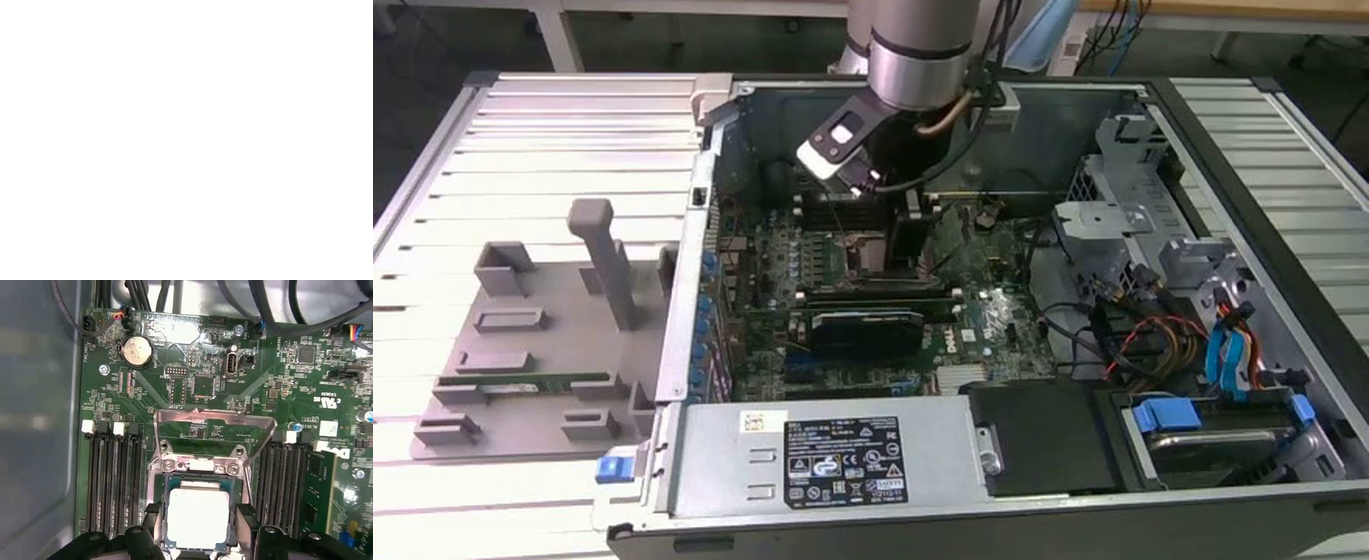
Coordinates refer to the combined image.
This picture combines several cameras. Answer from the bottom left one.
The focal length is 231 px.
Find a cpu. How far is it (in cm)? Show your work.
Pixel: (197, 513)
Edge pixels: (196, 549), (199, 481)
Size in the image = √((199 − 196)² + (549 − 481)²) = 68 px
True size ≈ 5.1 cm
Distance = focal length × true size / size in the image = 231 × 5.1 / 68 = 17.3 cm
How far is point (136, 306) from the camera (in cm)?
17.4
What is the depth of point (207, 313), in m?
0.18
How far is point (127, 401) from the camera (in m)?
0.17
